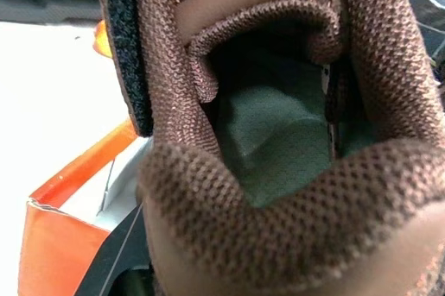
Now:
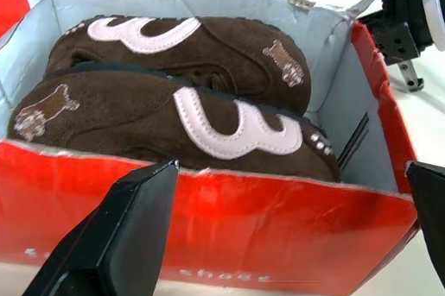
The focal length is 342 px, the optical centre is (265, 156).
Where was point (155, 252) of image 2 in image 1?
on the gripper
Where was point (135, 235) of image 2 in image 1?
on the gripper
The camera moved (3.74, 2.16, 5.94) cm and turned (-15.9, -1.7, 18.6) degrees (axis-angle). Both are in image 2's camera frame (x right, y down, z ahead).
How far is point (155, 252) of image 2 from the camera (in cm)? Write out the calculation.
In image 1: it moves with the camera, so can't triangulate
Depth by eye ≈ 8.2 cm
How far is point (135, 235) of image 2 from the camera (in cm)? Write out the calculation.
In image 1: it moves with the camera, so can't triangulate
Depth by eye ≈ 7.0 cm
